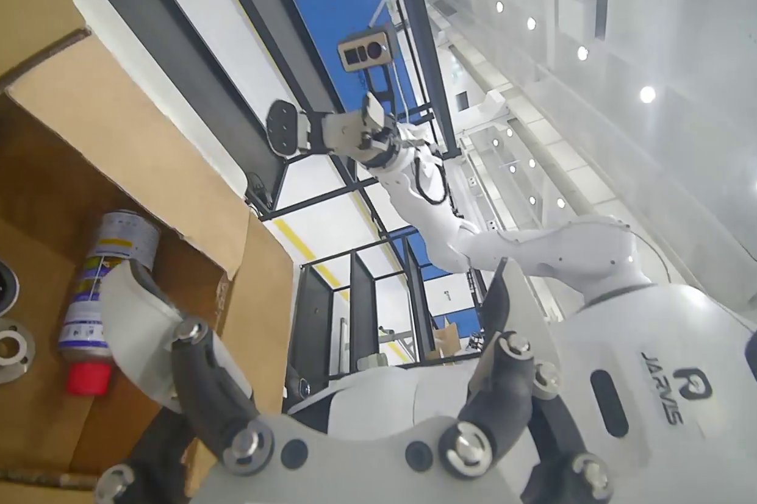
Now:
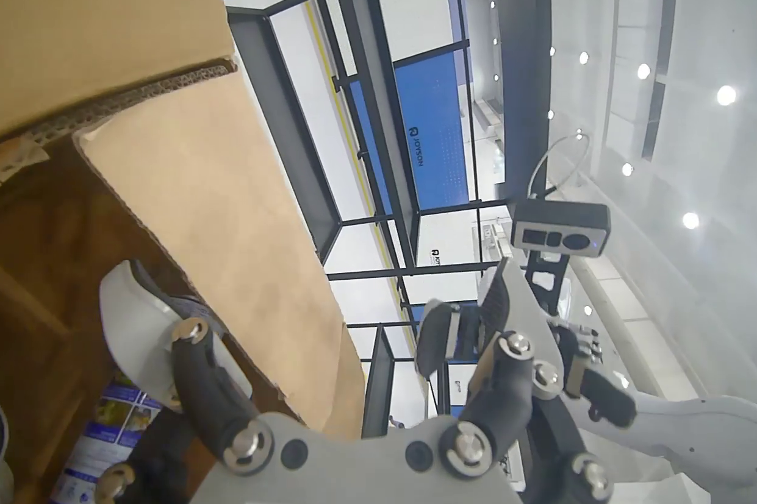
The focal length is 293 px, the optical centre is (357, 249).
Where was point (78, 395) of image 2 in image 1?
[70, 288]
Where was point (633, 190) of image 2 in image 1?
[590, 74]
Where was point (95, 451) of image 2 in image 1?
[88, 306]
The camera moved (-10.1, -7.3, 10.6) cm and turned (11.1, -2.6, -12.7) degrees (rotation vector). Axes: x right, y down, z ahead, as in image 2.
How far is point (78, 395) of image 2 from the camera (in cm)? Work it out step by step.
Same point in image 1: (70, 288)
Lens distortion: too large to triangulate
Depth ≈ 19.4 cm
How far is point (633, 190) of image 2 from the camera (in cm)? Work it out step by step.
Same point in image 1: (590, 74)
Lens distortion: too large to triangulate
Depth ≈ 423.1 cm
